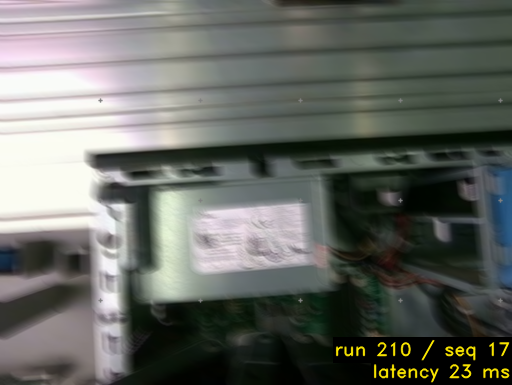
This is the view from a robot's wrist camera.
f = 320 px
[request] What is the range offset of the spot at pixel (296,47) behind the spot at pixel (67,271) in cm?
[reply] 5.6 cm.
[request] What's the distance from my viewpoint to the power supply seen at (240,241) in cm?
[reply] 21.5 cm.
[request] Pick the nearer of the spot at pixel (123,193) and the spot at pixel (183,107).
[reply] The spot at pixel (123,193).
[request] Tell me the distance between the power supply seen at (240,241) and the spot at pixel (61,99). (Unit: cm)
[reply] 30.7 cm.
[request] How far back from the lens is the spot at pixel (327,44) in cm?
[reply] 38.3 cm.
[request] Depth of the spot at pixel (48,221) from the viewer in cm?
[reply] 36.4 cm.
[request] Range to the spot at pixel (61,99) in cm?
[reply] 37.2 cm.
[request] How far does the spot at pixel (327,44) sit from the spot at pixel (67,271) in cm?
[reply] 39.0 cm.
